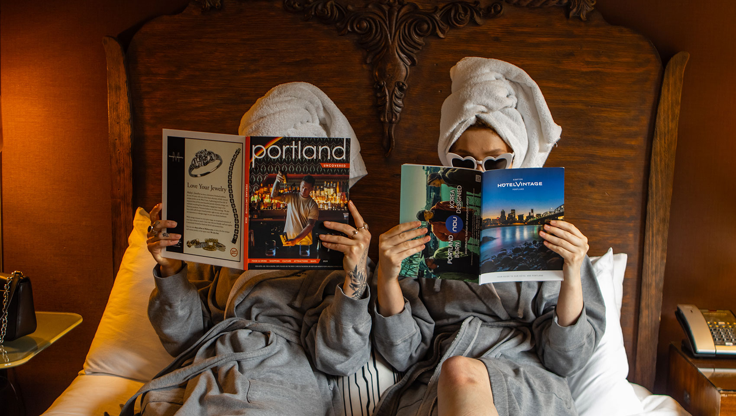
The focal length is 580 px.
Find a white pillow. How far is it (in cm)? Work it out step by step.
Pixel: (130, 316)
Endpoints: (122, 375), (141, 208)
Apparent span = √((141 - 122)² + (375 - 208)²) = 168 px
Actual span ≈ 40.7 cm
Distance from the camera = focal length × actual span / apparent span = 580 × 40.7 / 168 = 140.5 cm
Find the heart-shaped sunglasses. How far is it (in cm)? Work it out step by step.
Pixel: (483, 164)
Endpoints: (447, 161), (511, 162)
Apparent span = √((511 - 447)² + (162 - 161)²) = 64 px
Actual span ≈ 13.2 cm
Distance from the camera = focal length × actual span / apparent span = 580 × 13.2 / 64 = 119.6 cm
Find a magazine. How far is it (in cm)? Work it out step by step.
Pixel: (254, 198)
Endpoints: (163, 192), (347, 204)
Apparent span = √((347 - 163)² + (204 - 192)²) = 184 px
Actual span ≈ 37.0 cm
Distance from the camera = focal length × actual span / apparent span = 580 × 37.0 / 184 = 116.6 cm
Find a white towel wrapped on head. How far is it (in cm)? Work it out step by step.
Pixel: (301, 119)
Endpoints: (255, 102), (360, 144)
Apparent span = √((360 - 255)² + (144 - 102)²) = 113 px
Actual span ≈ 26.2 cm
Distance from the camera = focal length × actual span / apparent span = 580 × 26.2 / 113 = 134.5 cm
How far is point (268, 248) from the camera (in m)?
1.16
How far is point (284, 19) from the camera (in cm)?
156.0
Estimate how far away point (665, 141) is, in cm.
151.4
